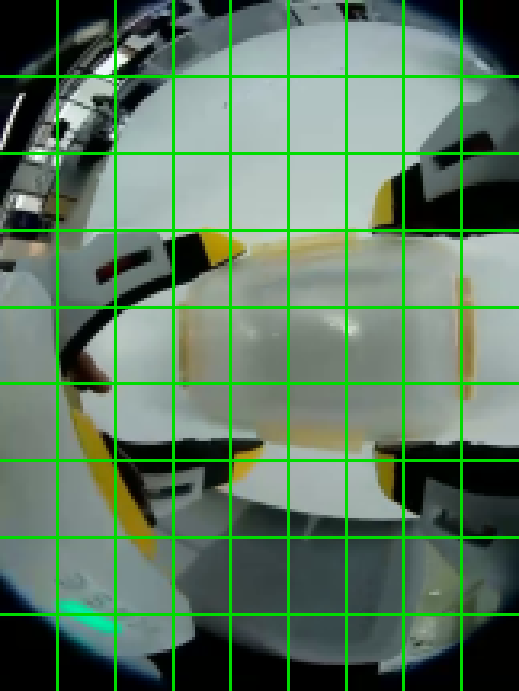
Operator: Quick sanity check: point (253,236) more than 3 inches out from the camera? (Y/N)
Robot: Y
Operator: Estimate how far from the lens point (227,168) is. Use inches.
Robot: 9.0 inches
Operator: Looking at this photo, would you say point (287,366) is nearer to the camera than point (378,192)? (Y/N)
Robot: N
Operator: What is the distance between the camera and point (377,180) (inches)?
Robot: 6.2 inches
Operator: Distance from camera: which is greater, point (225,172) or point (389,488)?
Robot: Point (225,172)
